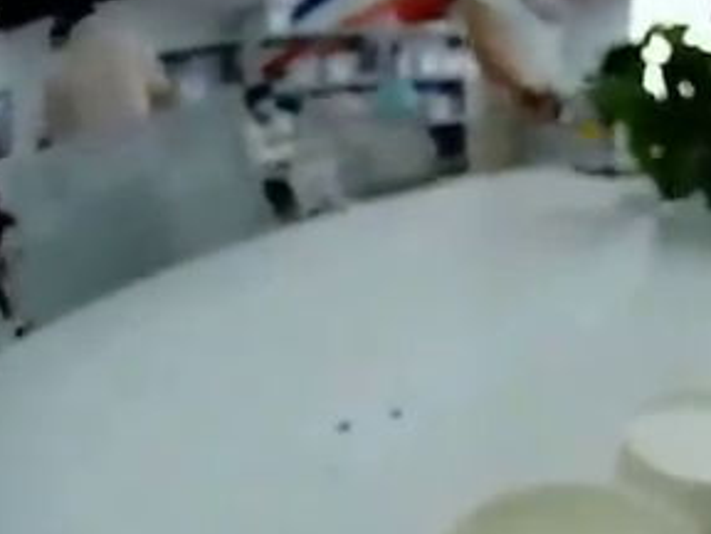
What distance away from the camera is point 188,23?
169.33 inches

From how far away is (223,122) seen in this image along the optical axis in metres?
0.90

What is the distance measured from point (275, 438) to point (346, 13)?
5.29m

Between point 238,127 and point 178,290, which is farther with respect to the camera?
point 238,127

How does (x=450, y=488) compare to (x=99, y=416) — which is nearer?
(x=450, y=488)

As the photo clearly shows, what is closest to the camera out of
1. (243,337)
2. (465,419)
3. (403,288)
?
(465,419)

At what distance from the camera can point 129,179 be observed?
0.81 metres

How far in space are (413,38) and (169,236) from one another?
4.96m

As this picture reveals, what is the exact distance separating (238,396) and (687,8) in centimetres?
567.1

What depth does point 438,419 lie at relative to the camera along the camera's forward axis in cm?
31.6

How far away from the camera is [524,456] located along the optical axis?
0.26 metres

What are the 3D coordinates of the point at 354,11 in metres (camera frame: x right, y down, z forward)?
(-0.219, -2.570, 4.937)

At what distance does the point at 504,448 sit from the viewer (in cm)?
27.3

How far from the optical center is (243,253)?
824mm

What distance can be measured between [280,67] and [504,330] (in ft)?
15.68

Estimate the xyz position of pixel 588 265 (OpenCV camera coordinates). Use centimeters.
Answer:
(25.2, -0.5, 53.4)

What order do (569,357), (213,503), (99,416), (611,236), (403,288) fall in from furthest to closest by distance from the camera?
(611,236)
(403,288)
(99,416)
(569,357)
(213,503)

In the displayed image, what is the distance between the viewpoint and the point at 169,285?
2.448 ft

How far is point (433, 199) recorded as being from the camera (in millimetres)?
981

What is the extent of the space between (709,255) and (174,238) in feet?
2.58

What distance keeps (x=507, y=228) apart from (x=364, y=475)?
0.51 m

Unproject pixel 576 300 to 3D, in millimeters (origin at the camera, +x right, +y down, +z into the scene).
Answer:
(201, 28, 450)

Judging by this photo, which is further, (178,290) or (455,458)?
(178,290)
